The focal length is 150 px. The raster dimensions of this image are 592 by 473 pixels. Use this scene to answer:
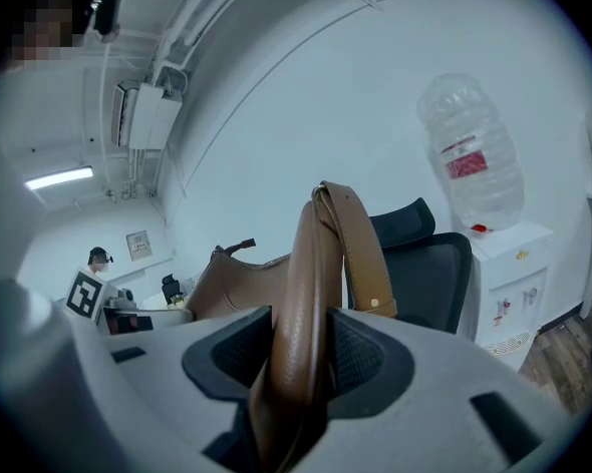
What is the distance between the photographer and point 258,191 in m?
0.994

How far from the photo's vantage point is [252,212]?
1.075m

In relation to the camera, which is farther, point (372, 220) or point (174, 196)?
point (174, 196)

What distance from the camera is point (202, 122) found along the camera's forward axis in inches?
48.13

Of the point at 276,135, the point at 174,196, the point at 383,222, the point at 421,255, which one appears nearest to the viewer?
the point at 421,255

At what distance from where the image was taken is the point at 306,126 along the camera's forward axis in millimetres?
695

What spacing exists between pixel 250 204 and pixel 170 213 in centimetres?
252.8

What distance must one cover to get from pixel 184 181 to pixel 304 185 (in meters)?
1.880

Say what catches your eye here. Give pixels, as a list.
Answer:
- strap (361, 247)

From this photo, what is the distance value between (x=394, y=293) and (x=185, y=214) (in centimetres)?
249.2

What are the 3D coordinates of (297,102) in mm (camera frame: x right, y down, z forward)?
(6, -747, 676)

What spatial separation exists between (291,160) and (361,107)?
1.484 feet

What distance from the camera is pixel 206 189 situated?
1.400m

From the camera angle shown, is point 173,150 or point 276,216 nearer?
point 276,216

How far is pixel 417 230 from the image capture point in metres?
0.406

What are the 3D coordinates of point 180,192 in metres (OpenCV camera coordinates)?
(-1.714, -0.635, 1.875)

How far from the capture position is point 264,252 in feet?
3.619

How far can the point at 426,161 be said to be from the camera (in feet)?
1.490
